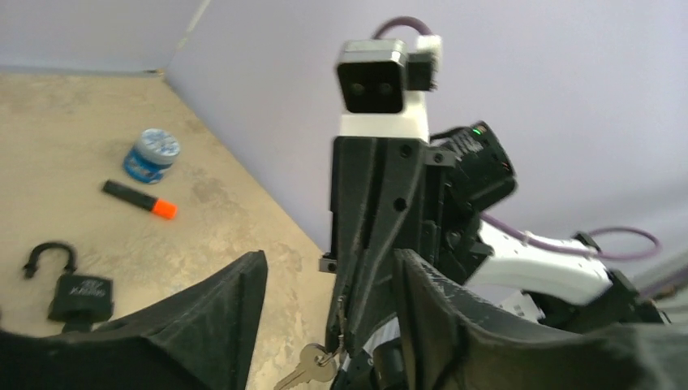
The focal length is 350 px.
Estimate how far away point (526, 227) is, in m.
0.707
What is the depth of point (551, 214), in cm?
68.8
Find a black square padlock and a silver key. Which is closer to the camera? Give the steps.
Black square padlock: at (82, 305), depth ~ 37.4 cm
Silver key: at (311, 370), depth ~ 16.0 cm
Comparison: 16.0 < 37.4
Answer: silver key
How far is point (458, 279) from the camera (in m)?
0.318
